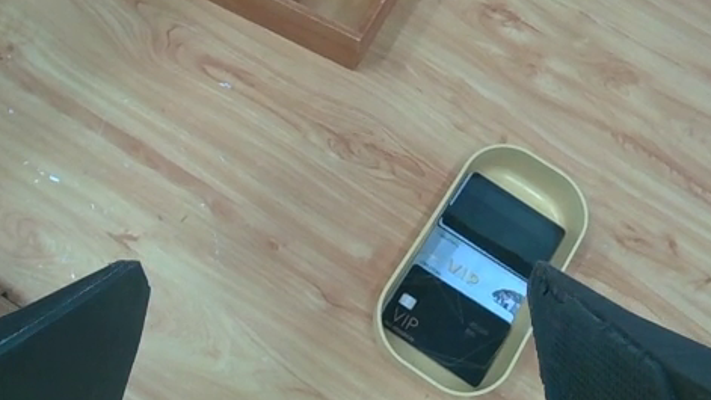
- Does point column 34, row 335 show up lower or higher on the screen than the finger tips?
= lower
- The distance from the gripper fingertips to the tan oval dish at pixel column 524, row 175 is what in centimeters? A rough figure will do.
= 40
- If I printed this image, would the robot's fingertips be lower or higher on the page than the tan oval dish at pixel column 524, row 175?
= lower
